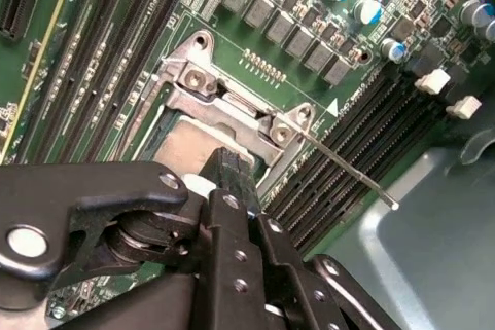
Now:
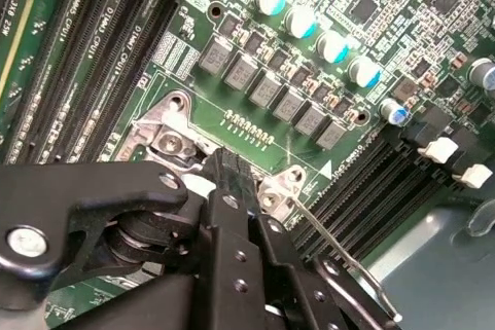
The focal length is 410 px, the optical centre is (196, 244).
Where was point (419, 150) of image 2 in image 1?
[416, 83]
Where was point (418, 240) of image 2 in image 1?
[415, 177]
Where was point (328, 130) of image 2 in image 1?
[335, 65]
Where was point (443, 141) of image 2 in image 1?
[437, 72]
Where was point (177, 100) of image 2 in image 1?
[201, 40]
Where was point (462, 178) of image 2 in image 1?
[454, 109]
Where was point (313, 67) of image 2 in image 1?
[322, 8]
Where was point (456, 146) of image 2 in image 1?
[449, 77]
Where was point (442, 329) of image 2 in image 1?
[437, 247]
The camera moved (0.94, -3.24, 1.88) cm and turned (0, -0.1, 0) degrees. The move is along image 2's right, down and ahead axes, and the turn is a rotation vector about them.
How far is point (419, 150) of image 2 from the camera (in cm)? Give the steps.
Match in image 1: (416, 83)
Lens distortion: small
Without the rotation = (416, 83) rotated by (0, 0.1, 0) degrees = (417, 83)
Disparity in y = 83 - 150 = -67 px
Pixels from centre = 83 - 244 = -161 px
Depth = (focal length * move down - pixels from centre * move ahead) / disparity = (410 * (-3.24) - (-161) * 1.88) / (-67) = (-1328.4 - (-302.68)) / (-67) = -1025.72 / (-67) = 15.3 cm
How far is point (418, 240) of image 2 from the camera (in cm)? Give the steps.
Match in image 1: (415, 177)
Lens distortion: small
Without the rotation = (415, 177) rotated by (0, 0.1, 0) degrees = (416, 177)
Disparity in y = 177 - 240 = -63 px
Pixels from centre = 177 - 244 = -67 px
Depth = (focal length * move down - pixels from centre * move ahead) / disparity = (410 * (-3.24) - (-67) * 1.88) / (-63) = (-1328.4 - (-125.96)) / (-63) = -1202.44 / (-63) = 19.1 cm
